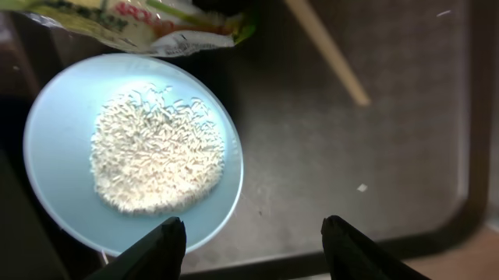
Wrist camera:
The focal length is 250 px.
Q1. the pale blue-white bowl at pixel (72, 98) relative to the jaws, all three axes please
A1. left 10.4 cm, up 3.0 cm, forward 7.2 cm

